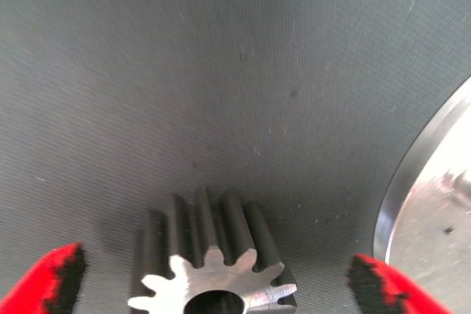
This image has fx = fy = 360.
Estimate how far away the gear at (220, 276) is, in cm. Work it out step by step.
Real span ≈ 3.8 cm
Endpoints: (135, 269), (295, 284)
Span in the image = sqrt((295 - 135)^2 + (284 - 269)^2) = 161 px
Distance = focal length * real span / span in the image = 360 * 3.8 / 161 = 8.5 cm
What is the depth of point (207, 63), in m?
0.08
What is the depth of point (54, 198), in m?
0.10
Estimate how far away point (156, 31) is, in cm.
7.5
